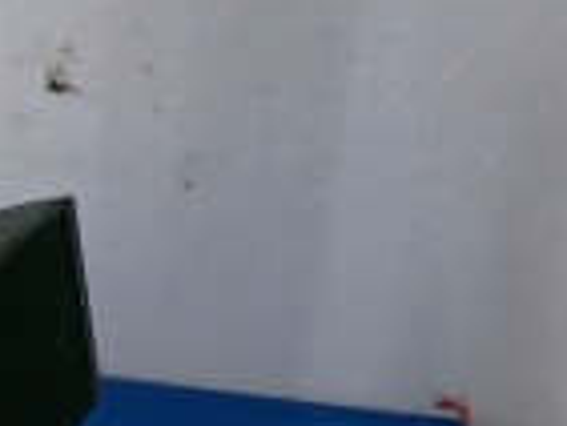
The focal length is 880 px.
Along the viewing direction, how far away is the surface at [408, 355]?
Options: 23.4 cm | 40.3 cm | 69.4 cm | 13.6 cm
23.4 cm
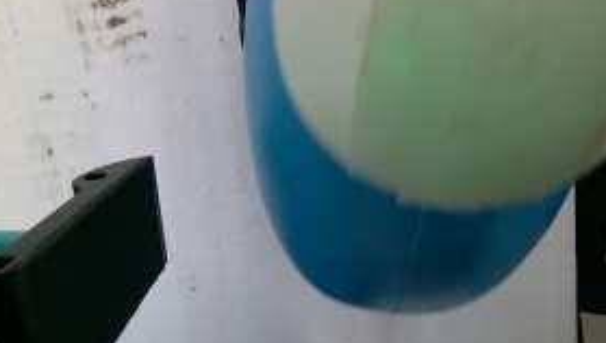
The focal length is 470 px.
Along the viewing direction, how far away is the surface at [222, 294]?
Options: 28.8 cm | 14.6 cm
28.8 cm
